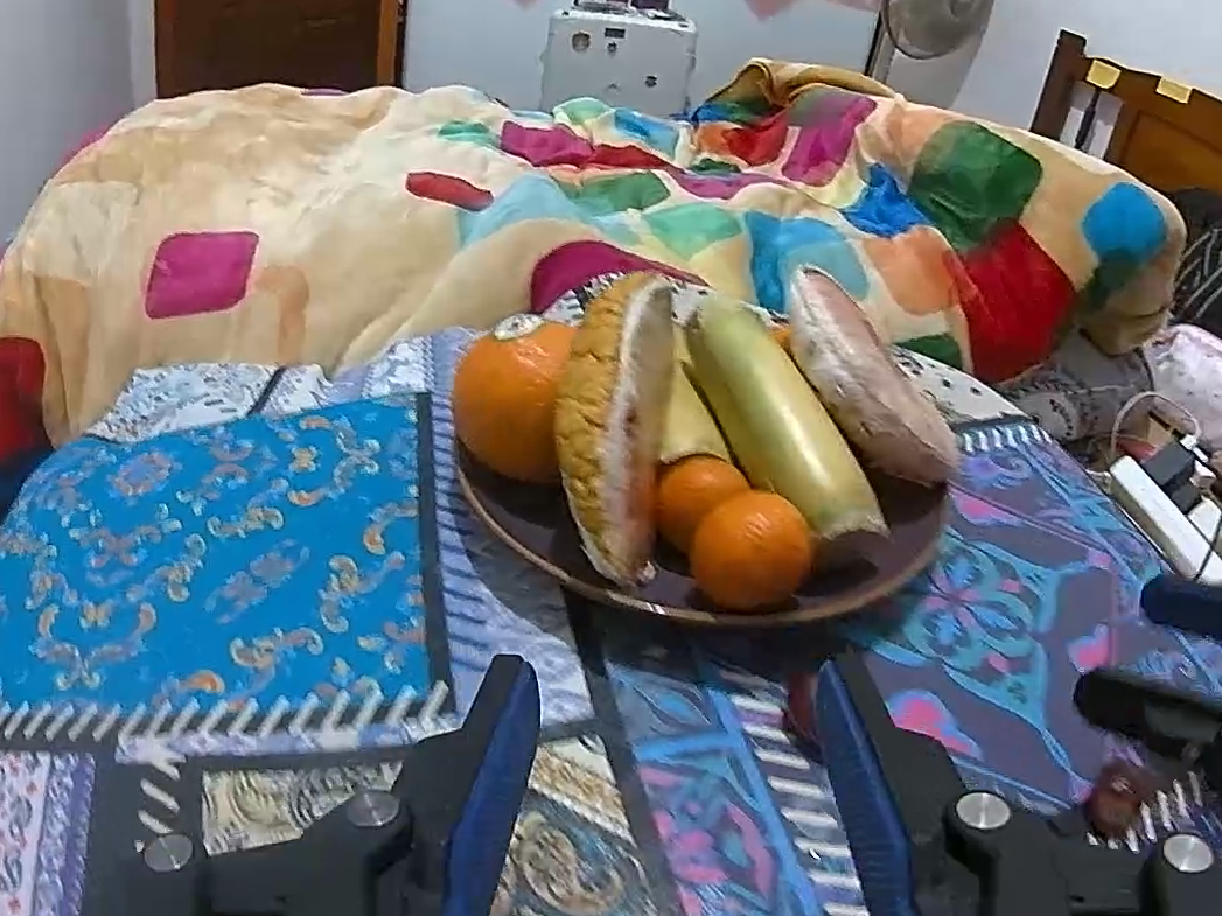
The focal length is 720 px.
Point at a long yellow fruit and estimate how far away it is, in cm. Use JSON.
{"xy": [784, 441], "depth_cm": 23.8}
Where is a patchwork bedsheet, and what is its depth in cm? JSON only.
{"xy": [234, 605], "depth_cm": 20.7}
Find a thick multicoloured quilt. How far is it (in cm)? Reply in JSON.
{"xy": [279, 225], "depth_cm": 47.5}
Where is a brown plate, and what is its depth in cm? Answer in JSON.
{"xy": [532, 521], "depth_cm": 24.3}
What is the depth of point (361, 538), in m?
0.241
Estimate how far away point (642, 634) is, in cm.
22.5
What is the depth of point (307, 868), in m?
0.063
